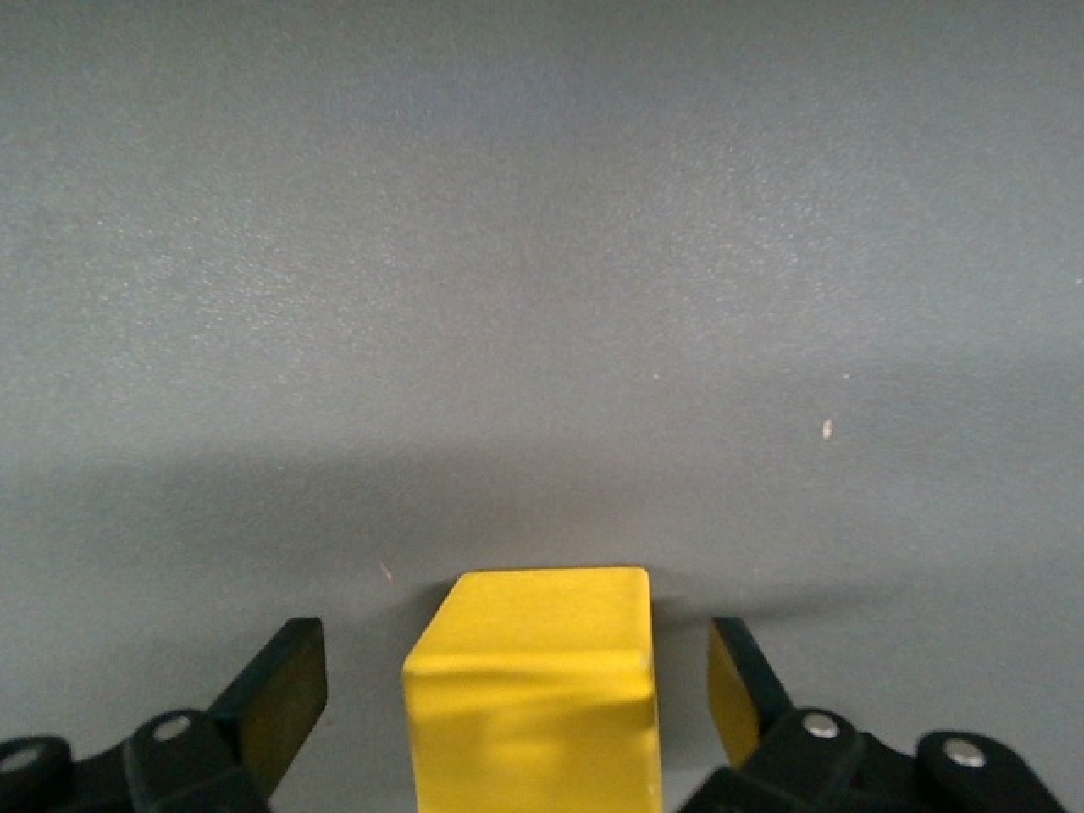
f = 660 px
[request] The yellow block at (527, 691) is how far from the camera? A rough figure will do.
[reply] 0.12 m, roughly.
